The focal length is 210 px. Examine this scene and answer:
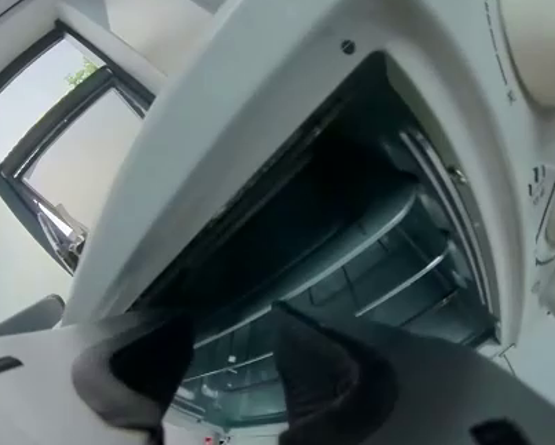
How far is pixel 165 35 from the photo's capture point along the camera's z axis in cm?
48.1

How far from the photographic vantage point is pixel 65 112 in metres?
0.648

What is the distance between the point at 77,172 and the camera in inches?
31.48

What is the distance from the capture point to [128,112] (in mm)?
936

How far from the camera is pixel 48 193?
70.1cm

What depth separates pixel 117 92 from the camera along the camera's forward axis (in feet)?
2.783

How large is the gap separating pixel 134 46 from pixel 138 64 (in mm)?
108

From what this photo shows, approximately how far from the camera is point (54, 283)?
64.7 centimetres

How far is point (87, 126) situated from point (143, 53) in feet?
1.872

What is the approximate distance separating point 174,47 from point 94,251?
2.722ft

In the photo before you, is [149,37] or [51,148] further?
[51,148]

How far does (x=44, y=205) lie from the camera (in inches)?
26.44

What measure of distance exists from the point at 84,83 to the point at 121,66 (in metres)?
0.240

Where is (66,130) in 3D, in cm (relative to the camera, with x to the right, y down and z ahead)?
(-113.0, -49.1, 70.1)

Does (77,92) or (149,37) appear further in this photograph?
(77,92)

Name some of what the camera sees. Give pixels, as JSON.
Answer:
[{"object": "control knobs", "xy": [544, 33]}]

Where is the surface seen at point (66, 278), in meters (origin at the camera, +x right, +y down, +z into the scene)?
(-0.987, 0.310, 0.678)
